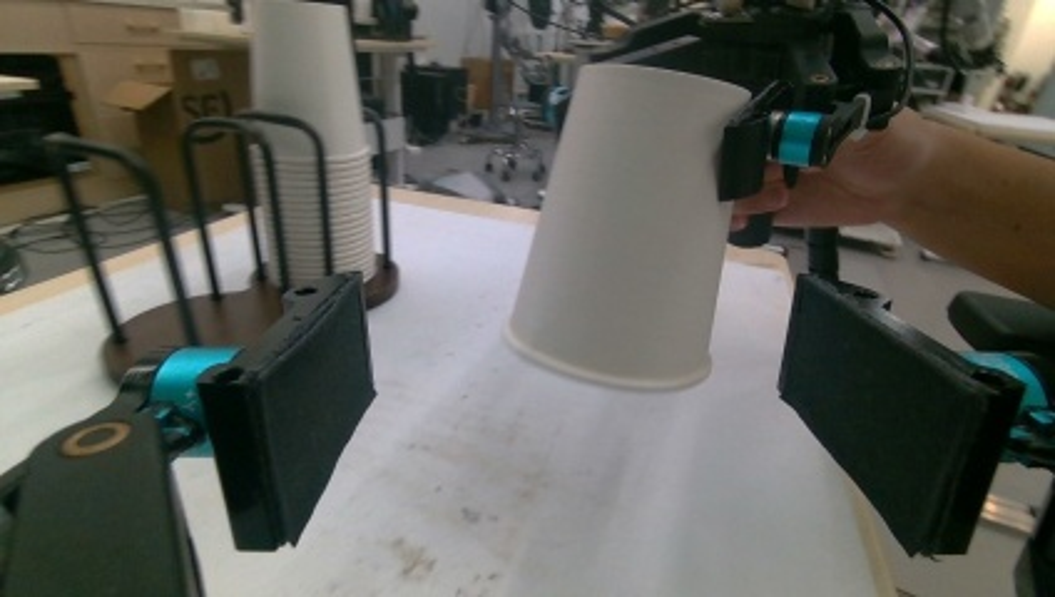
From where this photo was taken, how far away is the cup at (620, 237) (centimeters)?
About 16.0 centimeters
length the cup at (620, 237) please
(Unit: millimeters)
About 92 millimeters
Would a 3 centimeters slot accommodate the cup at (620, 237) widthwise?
No
